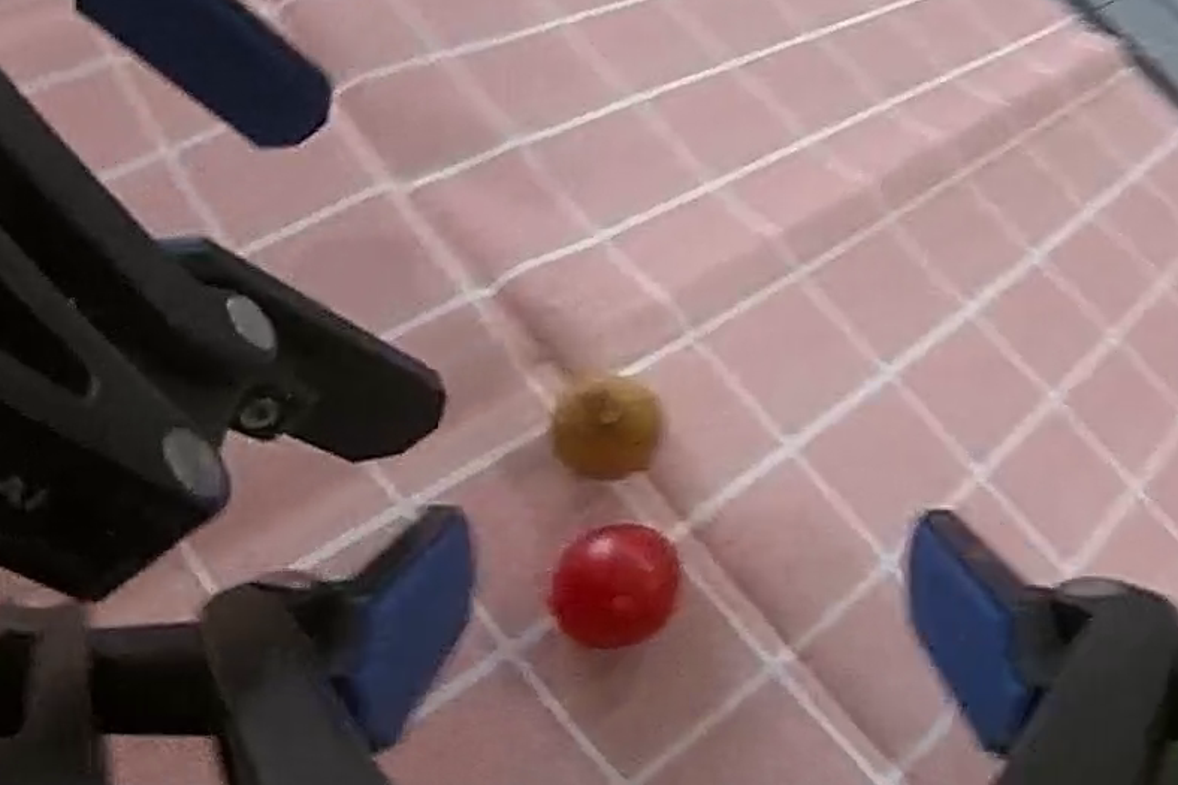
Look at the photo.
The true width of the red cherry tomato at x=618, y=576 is 2.7 centimetres.
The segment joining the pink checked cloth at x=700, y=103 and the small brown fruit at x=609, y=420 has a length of 14.1 centimetres.
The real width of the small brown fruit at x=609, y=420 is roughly 2.5 centimetres.
